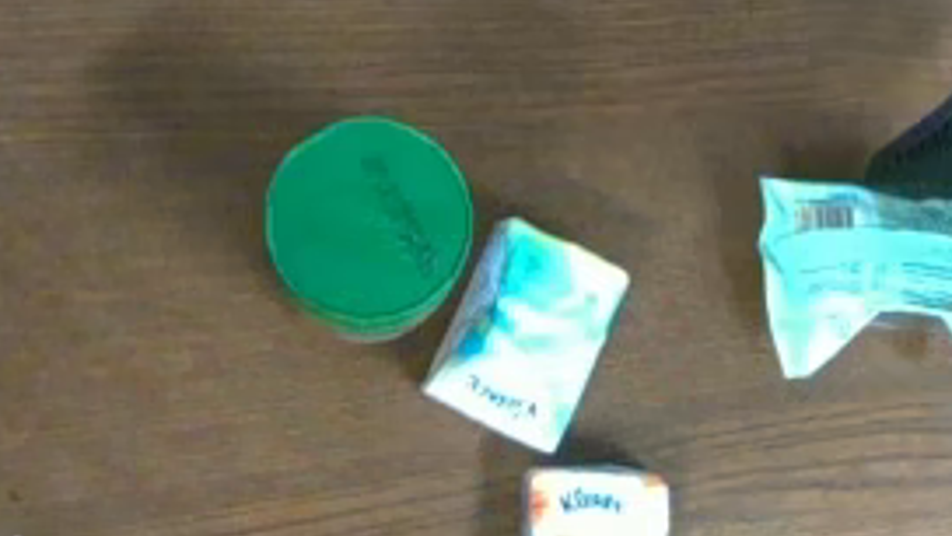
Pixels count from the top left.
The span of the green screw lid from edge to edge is 0.06 m.
